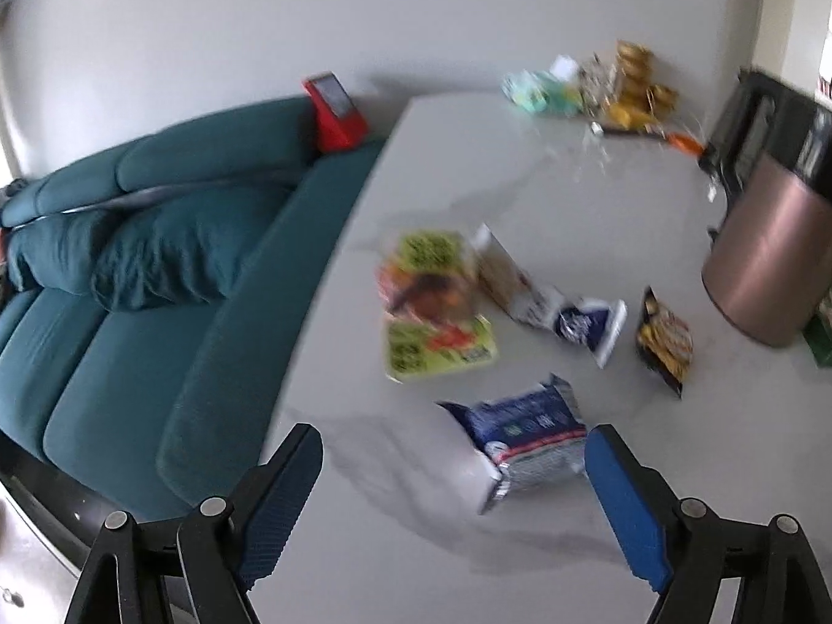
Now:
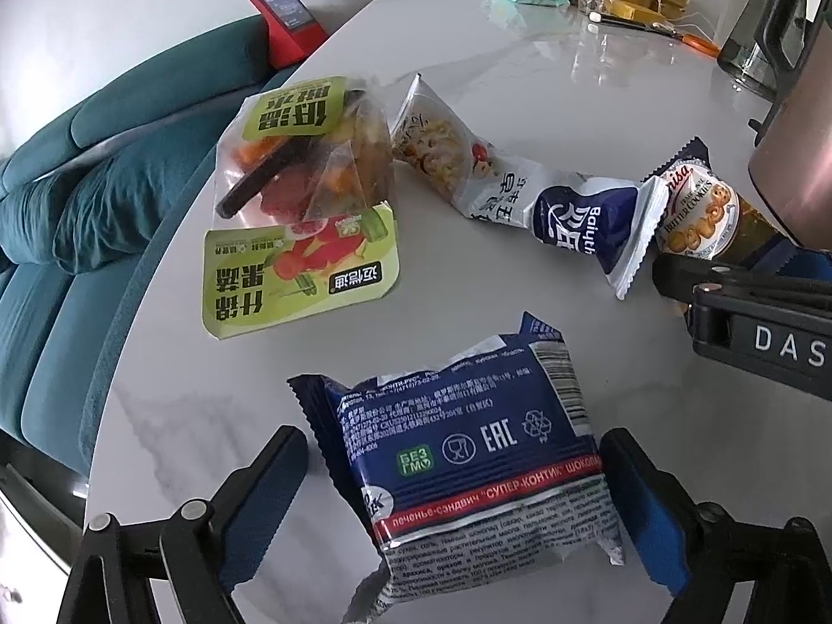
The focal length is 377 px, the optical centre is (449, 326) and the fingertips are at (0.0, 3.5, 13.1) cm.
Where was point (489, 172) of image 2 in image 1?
[526, 290]
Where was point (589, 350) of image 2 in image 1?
[584, 391]
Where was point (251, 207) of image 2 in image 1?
[408, 310]
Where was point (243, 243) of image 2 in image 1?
[406, 330]
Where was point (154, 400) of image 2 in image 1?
[327, 417]
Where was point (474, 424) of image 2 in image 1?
[536, 418]
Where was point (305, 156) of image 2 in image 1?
[436, 285]
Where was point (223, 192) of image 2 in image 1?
[388, 300]
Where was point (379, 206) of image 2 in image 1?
[478, 316]
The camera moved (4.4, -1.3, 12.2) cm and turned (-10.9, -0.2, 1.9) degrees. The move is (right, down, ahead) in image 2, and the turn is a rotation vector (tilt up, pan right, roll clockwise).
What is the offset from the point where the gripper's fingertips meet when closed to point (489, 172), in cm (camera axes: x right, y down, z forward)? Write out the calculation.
Match in image 1: (526, 290)
Lens distortion: too large to triangulate
Depth ≈ 16.7 cm
Right of the camera ≈ 1.9 cm
Down from the camera ≈ -7.3 cm
Offset = (right, down, depth) - fingertips = (1.9, -7.3, 16.7) - (0.0, 3.5, 13.1) = (1.9, -10.8, 3.6) cm
Is that point where the fingertips would close? no
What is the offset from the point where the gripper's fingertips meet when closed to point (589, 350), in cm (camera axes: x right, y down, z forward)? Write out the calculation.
Match in image 1: (584, 391)
Lens distortion: too large to triangulate
Depth ≈ 13.2 cm
Right of the camera ≈ 5.2 cm
Down from the camera ≈ 0.9 cm
Offset = (right, down, depth) - fingertips = (5.2, 0.9, 13.2) - (0.0, 3.5, 13.1) = (5.2, -2.6, 0.1) cm
Is that point where the fingertips would close? no
